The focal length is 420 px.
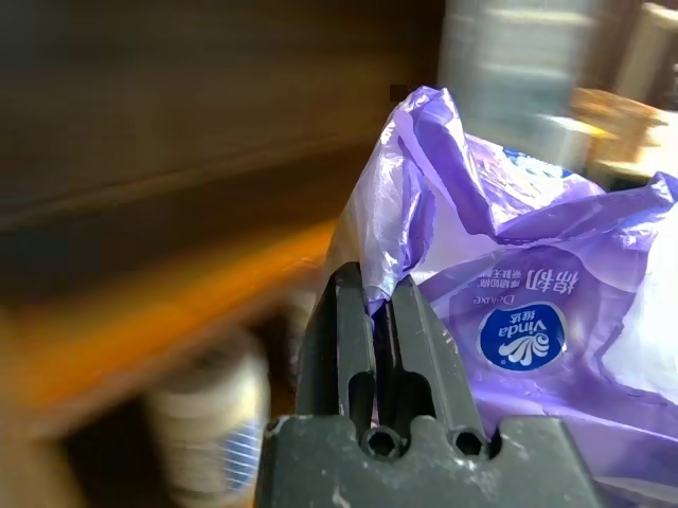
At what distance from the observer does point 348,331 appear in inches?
3.05

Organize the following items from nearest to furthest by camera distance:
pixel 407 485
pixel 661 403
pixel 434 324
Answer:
1. pixel 407 485
2. pixel 434 324
3. pixel 661 403

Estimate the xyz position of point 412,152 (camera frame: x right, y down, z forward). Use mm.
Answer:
(18, -26, 104)

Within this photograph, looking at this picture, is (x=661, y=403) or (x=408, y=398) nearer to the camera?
(x=408, y=398)

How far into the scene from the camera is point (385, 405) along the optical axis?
0.08 m

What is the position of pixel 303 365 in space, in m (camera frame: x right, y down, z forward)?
(-0.007, 0.020, 0.076)

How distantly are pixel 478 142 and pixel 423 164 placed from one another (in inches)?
1.26

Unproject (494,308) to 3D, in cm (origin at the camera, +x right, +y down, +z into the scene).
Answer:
(4.6, 1.6, 12.4)

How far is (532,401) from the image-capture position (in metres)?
0.12

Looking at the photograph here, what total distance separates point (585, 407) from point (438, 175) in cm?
8.1

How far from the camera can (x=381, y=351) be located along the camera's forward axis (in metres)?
0.08

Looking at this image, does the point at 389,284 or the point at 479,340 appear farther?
the point at 479,340

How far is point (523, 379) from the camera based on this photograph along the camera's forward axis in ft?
0.41

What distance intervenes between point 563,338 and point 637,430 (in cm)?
2.9

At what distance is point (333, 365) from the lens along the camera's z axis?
0.07 metres

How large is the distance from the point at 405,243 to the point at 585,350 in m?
0.07

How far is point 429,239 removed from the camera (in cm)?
10.2

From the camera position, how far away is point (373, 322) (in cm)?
8.6

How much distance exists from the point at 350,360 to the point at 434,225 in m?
0.05

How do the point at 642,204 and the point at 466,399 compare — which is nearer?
the point at 466,399

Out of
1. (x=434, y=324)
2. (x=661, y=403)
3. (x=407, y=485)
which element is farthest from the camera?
(x=661, y=403)

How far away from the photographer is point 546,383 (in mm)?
123

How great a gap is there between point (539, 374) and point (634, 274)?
39 millimetres
